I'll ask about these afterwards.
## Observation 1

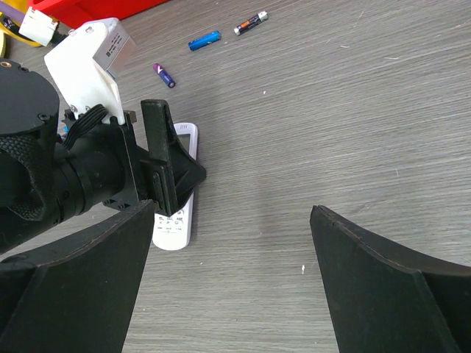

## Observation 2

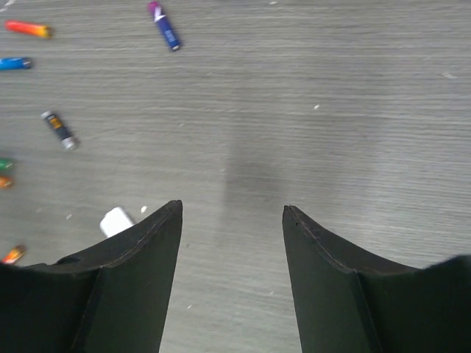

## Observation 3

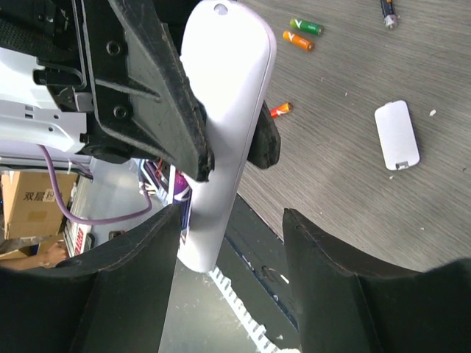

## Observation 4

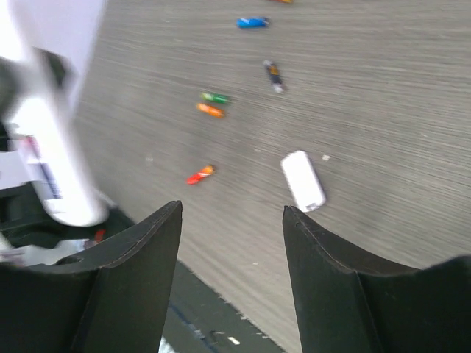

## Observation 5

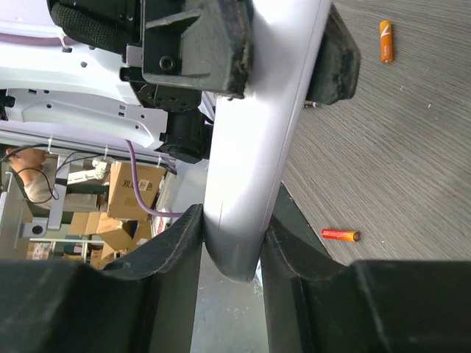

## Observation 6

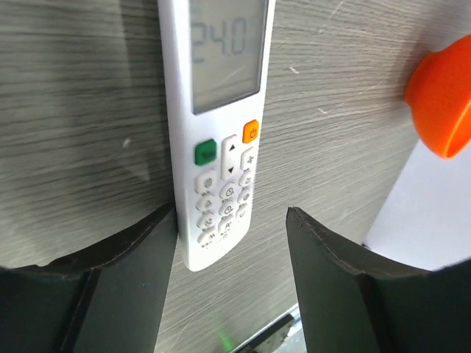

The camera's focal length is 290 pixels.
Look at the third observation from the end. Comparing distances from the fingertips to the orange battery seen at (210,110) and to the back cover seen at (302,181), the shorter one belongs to the back cover.
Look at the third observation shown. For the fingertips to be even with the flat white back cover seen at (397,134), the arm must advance 4 inches.
